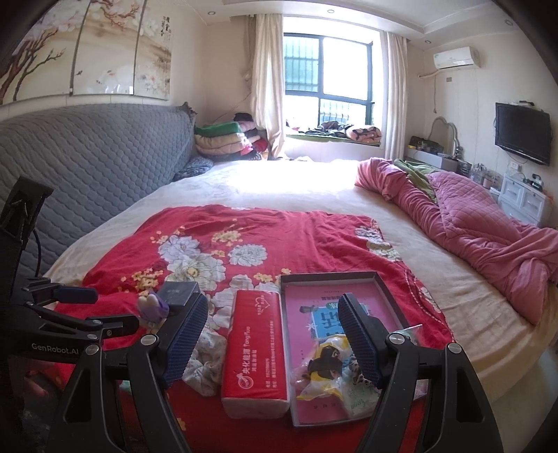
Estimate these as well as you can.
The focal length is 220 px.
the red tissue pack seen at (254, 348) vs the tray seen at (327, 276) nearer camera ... the red tissue pack
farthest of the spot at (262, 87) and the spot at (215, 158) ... the spot at (262, 87)
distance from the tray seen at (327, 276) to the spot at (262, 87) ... 2.7 metres
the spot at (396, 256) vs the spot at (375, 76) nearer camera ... the spot at (396, 256)
